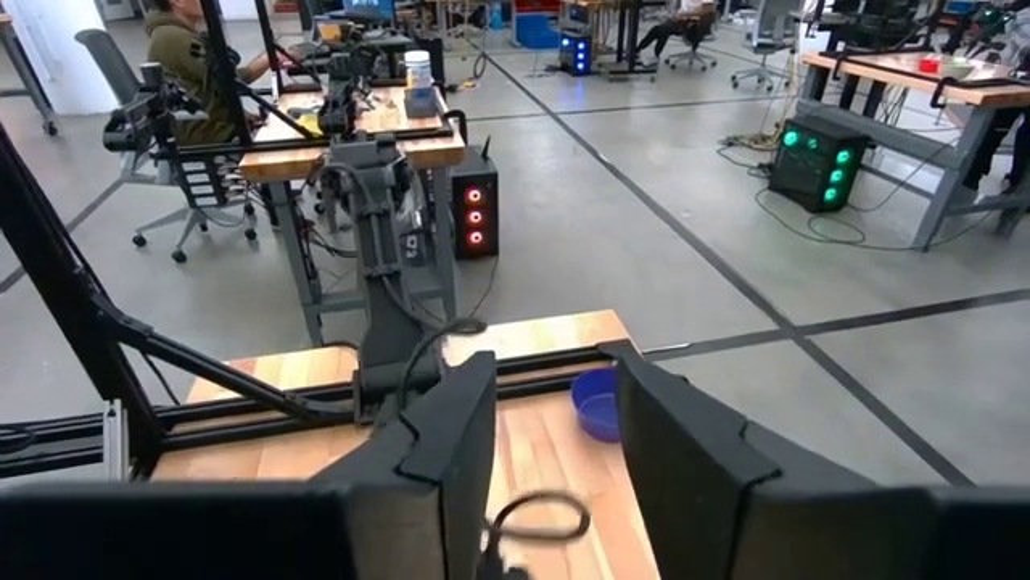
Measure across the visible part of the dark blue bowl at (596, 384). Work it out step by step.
Real span ~ 10.8 cm
Opposite edges: (594, 370), (596, 439)
Span in the image = sqrt((596 - 594)**2 + (439 - 370)**2) = 69 px
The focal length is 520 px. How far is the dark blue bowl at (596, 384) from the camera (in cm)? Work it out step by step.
Distance from the camera = focal length * real span / span in the image = 520 * 10.8 / 69 = 81.4 cm
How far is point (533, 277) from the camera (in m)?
2.73
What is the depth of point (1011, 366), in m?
2.10
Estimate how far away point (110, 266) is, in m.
2.78
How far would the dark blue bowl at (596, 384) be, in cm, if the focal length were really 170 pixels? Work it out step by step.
Distance from the camera = focal length * real span / span in the image = 170 * 10.8 / 69 = 26.6 cm
